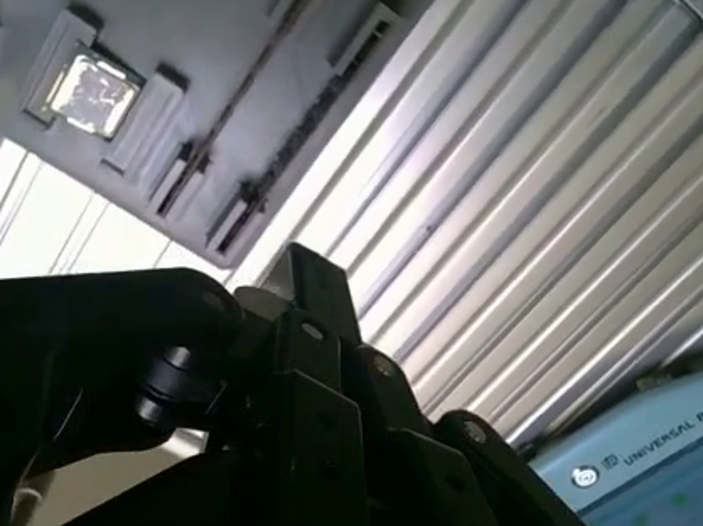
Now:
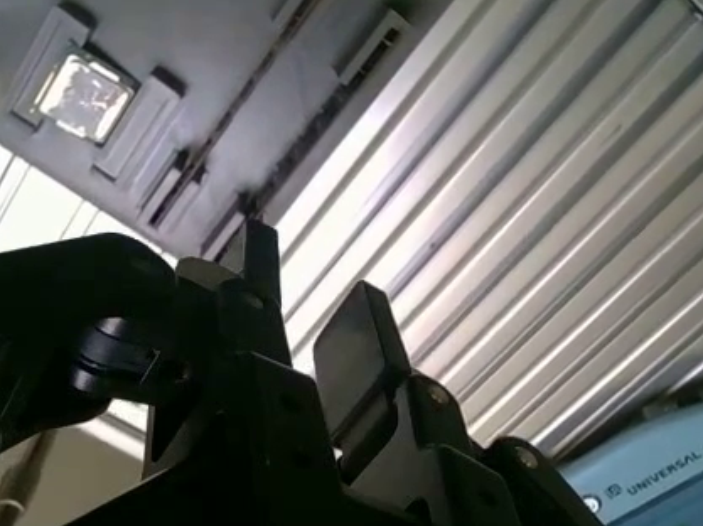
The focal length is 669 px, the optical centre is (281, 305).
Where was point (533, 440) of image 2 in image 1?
[531, 415]
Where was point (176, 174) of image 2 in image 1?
[181, 165]
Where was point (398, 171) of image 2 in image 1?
[393, 156]
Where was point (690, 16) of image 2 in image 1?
[667, 0]
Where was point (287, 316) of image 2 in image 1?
hidden
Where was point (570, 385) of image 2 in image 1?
[566, 360]
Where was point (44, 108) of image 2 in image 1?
[55, 106]
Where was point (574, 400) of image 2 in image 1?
[570, 375]
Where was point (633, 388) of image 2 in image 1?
[627, 362]
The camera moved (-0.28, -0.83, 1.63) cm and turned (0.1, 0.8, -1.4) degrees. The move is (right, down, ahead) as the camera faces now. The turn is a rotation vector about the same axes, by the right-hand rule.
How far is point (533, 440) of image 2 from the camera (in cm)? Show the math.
Same point in image 1: (531, 415)
Lens distortion: small
Without the rotation = (531, 415) rotated by (-0.1, -0.8, 1.4) degrees = (518, 422)
Shift in y = 422 − 440 = -18 px
Pixels from centre = 422 − 305 = 117 px
Depth = (focal length × move down − pixels from centre × move ahead) / shift = (669 × (-0.83) − 117 × 1.63) / (-18) = (-555.27 − 190.71) / (-18) = -745.98 / (-18) = 41.4 cm
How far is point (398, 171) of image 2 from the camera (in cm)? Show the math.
Same point in image 1: (393, 156)
Lens distortion: small
Without the rotation = (393, 156) rotated by (-0.1, -0.8, 1.4) degrees = (387, 160)
Shift in x = 387 − 398 = -11 px
Pixels from centre = 387 − 281 = 106 px
Depth = (focal length × move right − pixels from centre × move ahead) / shift = (669 × (-0.28) − 106 × 1.63) / (-11) = (-187.32 − 172.78) / (-11) = -360.1 / (-11) = 32.7 cm
